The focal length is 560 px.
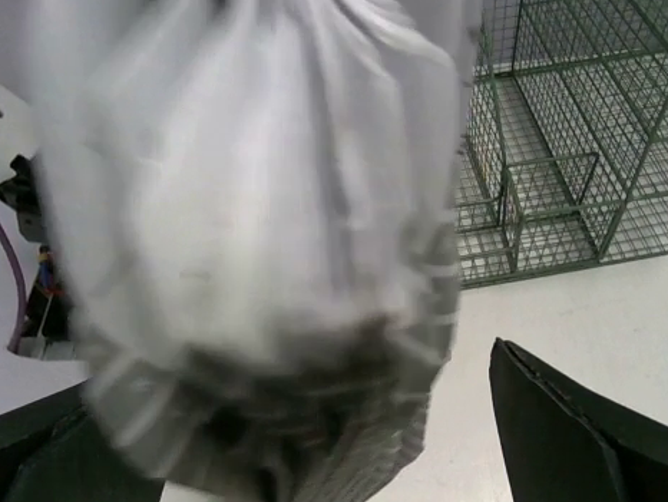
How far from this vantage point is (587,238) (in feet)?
1.747

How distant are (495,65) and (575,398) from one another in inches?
26.94

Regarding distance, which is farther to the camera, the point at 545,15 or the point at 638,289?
the point at 545,15

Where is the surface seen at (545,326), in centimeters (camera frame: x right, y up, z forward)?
(18.7, -6.6, 48.4)

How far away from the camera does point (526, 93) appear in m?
0.676

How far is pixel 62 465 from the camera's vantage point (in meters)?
0.088

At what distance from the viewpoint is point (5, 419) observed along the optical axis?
0.093m

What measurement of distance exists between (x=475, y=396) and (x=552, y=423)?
373 mm

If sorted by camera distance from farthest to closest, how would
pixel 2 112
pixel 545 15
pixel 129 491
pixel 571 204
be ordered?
pixel 545 15
pixel 571 204
pixel 2 112
pixel 129 491

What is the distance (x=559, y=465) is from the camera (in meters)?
0.096

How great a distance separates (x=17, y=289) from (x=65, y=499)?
56.3 centimetres

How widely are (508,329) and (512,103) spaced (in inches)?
12.15

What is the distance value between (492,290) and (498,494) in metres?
0.186

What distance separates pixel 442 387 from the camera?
1.520ft

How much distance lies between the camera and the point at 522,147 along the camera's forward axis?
2.041 feet

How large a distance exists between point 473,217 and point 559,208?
3.40 inches

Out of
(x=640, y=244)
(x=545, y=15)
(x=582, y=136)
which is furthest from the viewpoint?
(x=545, y=15)

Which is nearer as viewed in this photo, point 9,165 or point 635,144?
point 9,165

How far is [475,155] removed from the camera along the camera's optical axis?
622 millimetres

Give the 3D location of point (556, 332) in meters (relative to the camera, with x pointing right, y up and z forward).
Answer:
(0.196, -0.071, 0.479)

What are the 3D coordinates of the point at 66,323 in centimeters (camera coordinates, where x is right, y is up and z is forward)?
(-26.0, -7.1, 55.5)

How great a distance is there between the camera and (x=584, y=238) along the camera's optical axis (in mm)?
533

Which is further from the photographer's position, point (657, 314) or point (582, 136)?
point (582, 136)
